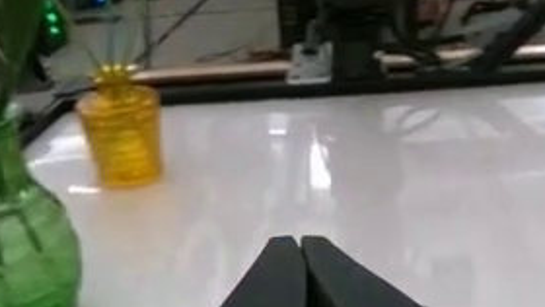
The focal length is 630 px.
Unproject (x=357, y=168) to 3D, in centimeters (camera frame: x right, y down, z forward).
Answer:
(7.4, 1.3, 55.9)

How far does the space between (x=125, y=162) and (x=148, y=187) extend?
31 mm

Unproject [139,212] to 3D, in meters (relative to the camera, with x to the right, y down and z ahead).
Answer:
(-0.110, 0.049, 0.513)

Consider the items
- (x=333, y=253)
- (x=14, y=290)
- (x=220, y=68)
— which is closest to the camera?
(x=333, y=253)

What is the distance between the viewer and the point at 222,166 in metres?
0.588

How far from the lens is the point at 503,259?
16.22 inches

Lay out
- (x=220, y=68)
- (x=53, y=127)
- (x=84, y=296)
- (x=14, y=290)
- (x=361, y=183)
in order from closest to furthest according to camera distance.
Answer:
(x=14, y=290) < (x=84, y=296) < (x=361, y=183) < (x=53, y=127) < (x=220, y=68)

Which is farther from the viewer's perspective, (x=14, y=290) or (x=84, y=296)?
(x=84, y=296)

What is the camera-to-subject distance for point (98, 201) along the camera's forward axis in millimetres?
543

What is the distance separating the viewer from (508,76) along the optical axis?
0.741 meters

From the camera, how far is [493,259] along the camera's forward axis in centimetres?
41.3

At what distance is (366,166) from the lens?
22.12 inches

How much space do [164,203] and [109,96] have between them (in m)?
0.109

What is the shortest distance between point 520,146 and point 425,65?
21.1 centimetres

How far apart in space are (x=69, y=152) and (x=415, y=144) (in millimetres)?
351

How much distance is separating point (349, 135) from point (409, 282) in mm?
258

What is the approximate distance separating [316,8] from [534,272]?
43.2 centimetres

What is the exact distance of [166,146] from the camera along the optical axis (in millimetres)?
647

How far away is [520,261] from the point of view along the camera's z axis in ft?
1.339

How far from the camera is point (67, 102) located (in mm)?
785

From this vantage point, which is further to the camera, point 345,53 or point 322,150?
point 345,53

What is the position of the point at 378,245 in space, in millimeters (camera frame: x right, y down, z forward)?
(73, 64, 439)

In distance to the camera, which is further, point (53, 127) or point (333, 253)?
point (53, 127)
